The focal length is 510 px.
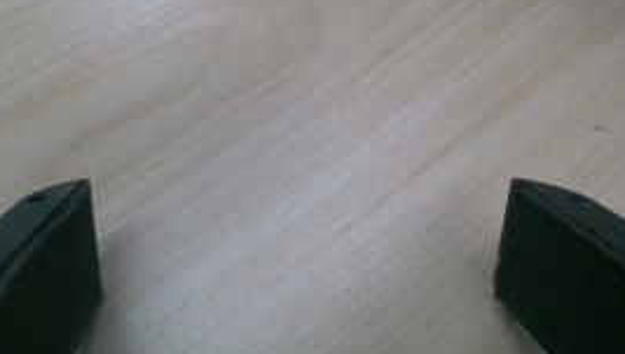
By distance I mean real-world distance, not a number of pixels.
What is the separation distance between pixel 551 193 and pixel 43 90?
11.5cm

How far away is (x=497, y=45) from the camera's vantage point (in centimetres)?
14.4

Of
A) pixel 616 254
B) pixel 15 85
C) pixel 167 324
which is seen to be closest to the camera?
pixel 616 254

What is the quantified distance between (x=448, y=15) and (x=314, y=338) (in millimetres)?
98

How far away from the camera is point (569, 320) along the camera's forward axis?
3.17 inches

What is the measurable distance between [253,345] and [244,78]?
0.218ft

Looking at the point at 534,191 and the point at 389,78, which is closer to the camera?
the point at 534,191

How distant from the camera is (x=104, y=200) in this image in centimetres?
11.0

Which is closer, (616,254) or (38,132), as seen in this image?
(616,254)

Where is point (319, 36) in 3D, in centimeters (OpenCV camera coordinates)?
(0.2, -3.8, 14.0)

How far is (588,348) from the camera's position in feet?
0.253

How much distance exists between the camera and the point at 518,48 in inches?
5.69

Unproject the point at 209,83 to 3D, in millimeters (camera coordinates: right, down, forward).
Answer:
(-27, -24, 128)

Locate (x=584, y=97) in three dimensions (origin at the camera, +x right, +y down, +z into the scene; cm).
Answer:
(6.8, -2.0, 13.8)

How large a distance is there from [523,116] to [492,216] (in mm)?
30

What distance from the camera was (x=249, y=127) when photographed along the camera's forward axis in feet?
0.405

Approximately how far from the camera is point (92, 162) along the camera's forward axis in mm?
114

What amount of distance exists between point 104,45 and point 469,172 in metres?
0.098

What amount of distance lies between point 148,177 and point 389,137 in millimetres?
58

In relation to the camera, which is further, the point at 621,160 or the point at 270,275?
the point at 621,160

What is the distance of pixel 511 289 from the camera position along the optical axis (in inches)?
3.71

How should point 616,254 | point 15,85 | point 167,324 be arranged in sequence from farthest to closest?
point 15,85
point 167,324
point 616,254

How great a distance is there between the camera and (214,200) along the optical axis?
0.371 ft
